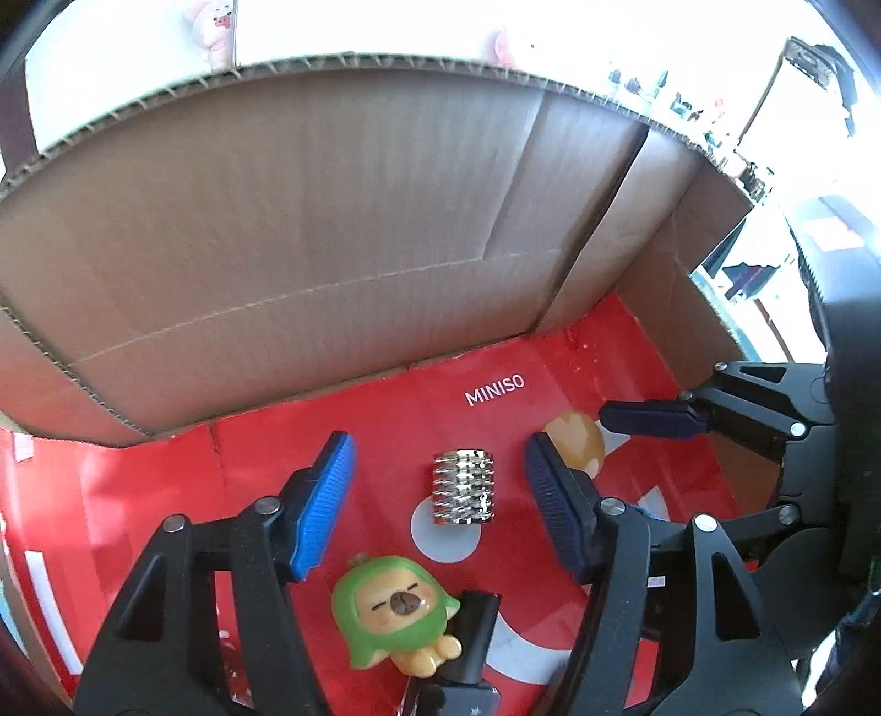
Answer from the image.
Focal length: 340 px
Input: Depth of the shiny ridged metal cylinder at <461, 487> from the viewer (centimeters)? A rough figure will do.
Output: around 12cm
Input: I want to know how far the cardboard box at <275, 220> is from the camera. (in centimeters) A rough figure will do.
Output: around 7cm
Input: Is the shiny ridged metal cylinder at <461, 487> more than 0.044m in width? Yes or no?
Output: no
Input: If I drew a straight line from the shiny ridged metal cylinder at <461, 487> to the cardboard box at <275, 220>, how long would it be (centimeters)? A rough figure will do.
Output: around 11cm
